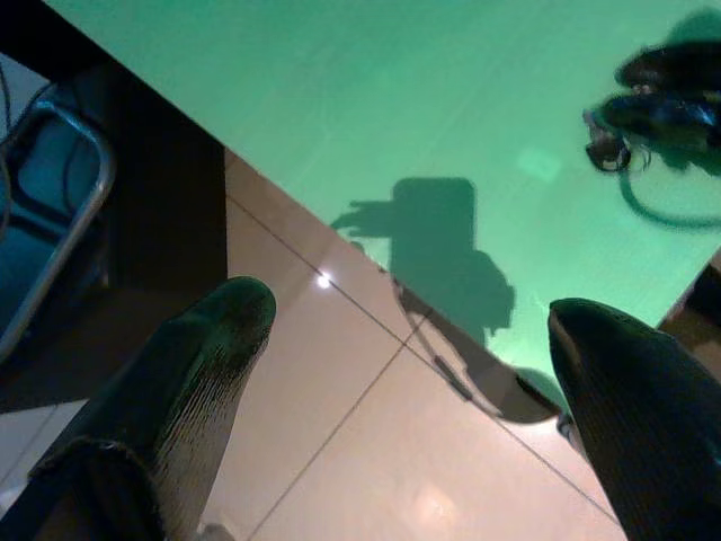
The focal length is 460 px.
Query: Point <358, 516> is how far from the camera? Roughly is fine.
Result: 31 in.
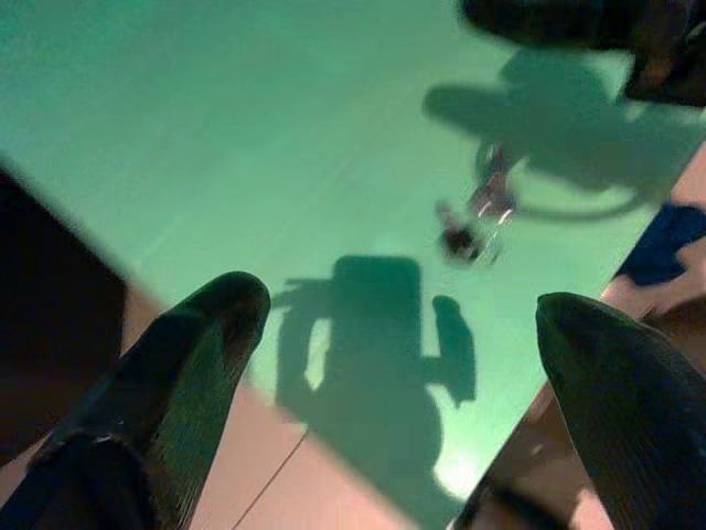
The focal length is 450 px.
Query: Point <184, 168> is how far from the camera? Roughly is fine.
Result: 11 in.
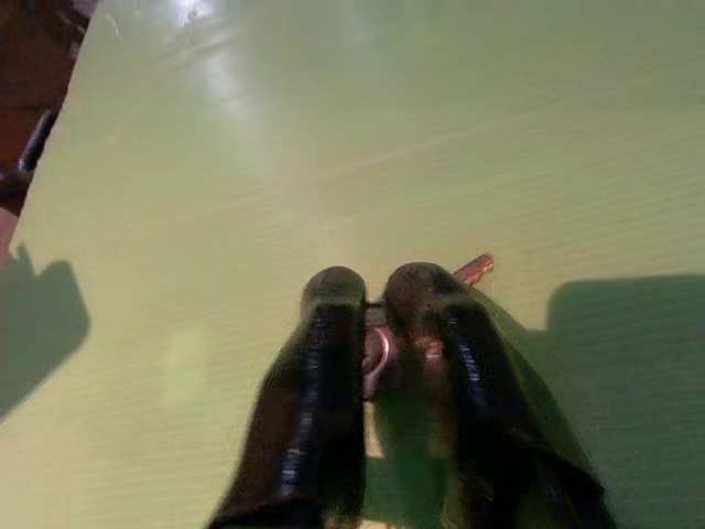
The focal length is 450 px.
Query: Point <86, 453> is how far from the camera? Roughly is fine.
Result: 5 in.
